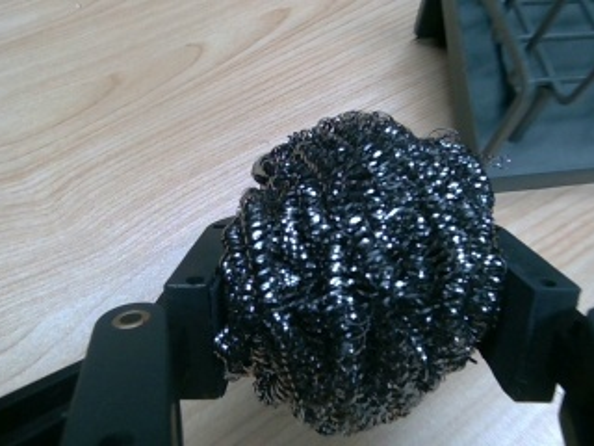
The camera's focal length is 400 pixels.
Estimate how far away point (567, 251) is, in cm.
16.1
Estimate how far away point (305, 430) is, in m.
0.133
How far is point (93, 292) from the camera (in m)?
0.148
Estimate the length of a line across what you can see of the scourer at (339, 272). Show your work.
Real span ≈ 5.2 cm
Endpoints: (221, 263), (500, 286)
Span in the image = √((500 - 221)² + (286 - 263)²) = 280 px
